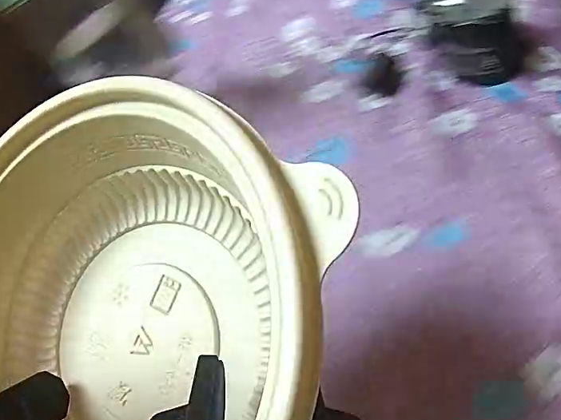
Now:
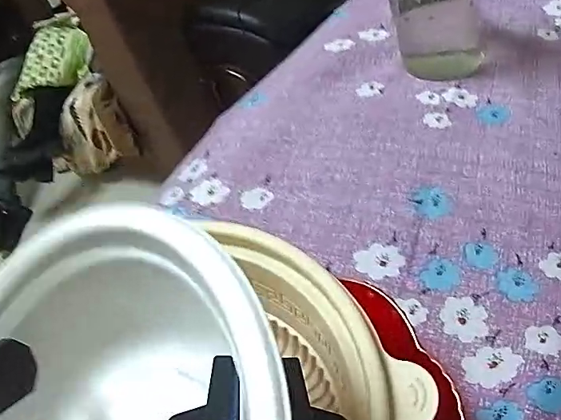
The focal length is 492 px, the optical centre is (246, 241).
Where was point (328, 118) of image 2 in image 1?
hidden
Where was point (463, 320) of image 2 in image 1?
out of view
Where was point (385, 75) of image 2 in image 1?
hidden
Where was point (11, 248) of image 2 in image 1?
out of view
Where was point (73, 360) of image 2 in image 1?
out of view
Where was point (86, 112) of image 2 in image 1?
out of view
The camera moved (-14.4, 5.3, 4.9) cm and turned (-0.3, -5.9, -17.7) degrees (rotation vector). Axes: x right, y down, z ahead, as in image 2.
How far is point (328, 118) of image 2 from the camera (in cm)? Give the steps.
Same point in image 1: hidden, so can't triangulate
Depth ≈ 34.7 cm
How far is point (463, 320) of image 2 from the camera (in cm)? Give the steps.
Same point in image 1: out of view, so can't triangulate
Depth ≈ 22.0 cm
